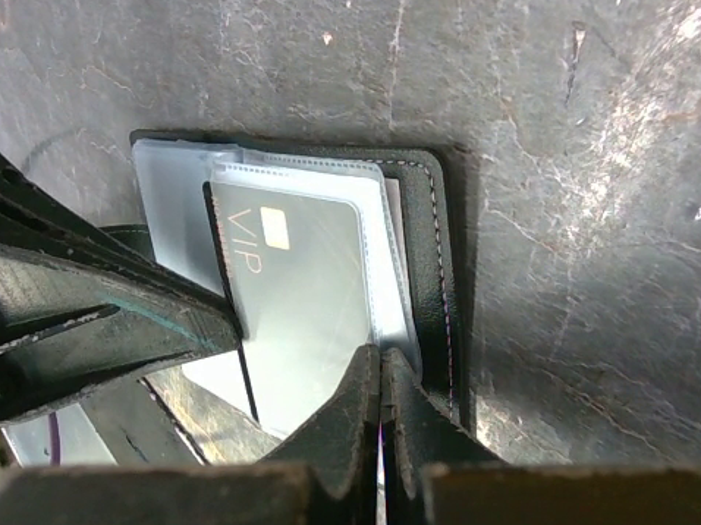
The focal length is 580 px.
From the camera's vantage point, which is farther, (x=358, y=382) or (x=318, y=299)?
(x=318, y=299)

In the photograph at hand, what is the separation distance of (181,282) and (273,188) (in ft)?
0.17

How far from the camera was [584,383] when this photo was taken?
0.370 feet

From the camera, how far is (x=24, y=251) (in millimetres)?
161

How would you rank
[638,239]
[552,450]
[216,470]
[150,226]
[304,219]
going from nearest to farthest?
[216,470]
[638,239]
[552,450]
[304,219]
[150,226]

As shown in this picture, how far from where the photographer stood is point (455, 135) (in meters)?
0.12

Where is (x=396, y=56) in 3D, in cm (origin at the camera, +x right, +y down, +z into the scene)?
(1.0, -4.5, 12.8)

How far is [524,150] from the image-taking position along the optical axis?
0.11 m

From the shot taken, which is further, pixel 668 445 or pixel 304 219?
pixel 304 219

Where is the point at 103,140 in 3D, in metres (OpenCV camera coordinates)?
(-0.111, -0.055, 0.269)

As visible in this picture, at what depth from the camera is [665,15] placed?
86 millimetres

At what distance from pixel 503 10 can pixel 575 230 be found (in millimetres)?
43

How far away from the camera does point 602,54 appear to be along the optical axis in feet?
0.31

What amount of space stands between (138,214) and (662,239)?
0.22 meters

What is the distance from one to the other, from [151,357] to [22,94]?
0.769 feet

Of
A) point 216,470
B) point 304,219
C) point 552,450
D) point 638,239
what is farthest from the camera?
point 304,219

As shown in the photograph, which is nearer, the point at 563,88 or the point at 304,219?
the point at 563,88

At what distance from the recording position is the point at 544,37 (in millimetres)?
101

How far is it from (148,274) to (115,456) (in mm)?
279

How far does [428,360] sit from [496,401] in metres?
0.02

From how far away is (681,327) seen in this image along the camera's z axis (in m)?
0.10

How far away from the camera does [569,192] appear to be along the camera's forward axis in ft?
0.34

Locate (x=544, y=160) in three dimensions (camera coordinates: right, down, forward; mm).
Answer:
(37, -19, 107)
